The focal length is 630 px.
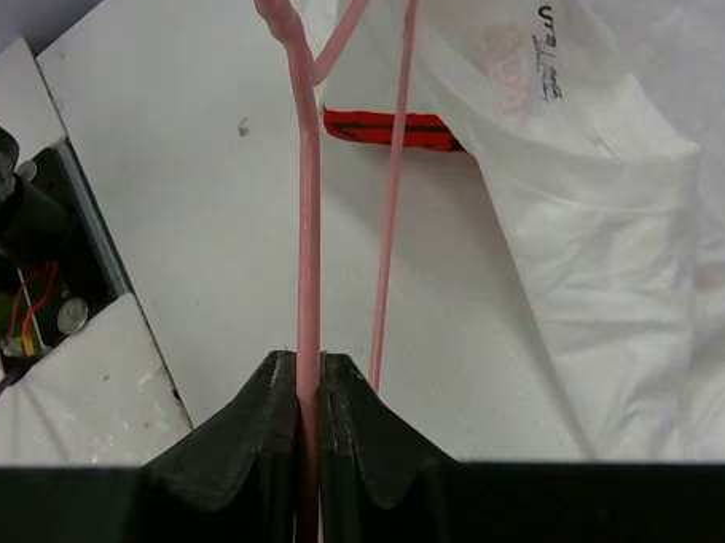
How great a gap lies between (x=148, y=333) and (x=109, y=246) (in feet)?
0.32

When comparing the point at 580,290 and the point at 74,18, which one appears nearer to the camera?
the point at 580,290

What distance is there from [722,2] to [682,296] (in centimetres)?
21.2

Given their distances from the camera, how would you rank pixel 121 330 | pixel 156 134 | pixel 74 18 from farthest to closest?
1. pixel 74 18
2. pixel 156 134
3. pixel 121 330

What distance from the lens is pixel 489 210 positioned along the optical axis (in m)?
0.40

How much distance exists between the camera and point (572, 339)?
31.2 cm

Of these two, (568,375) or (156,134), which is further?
(156,134)

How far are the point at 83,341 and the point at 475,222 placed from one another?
30.2cm

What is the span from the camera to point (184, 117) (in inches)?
20.67

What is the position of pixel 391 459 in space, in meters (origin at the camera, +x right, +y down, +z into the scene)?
(0.004, 0.024, 0.082)

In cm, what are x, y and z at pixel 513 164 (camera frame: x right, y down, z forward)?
(7.4, -5.2, 31.6)

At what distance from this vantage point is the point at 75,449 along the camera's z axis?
0.43 m

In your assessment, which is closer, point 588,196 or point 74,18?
point 588,196

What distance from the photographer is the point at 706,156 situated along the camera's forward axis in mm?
365

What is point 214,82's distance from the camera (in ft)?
1.74

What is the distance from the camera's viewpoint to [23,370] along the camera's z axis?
47.2 centimetres

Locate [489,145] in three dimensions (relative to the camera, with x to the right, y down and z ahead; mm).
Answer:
(63, -62, 318)

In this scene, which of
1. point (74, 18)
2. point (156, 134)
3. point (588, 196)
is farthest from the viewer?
point (74, 18)

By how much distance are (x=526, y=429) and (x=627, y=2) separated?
0.930 feet

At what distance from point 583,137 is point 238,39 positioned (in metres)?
0.34

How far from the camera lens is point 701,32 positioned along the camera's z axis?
397 mm

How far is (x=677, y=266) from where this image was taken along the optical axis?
296 mm

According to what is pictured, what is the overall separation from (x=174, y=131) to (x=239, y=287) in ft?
0.56
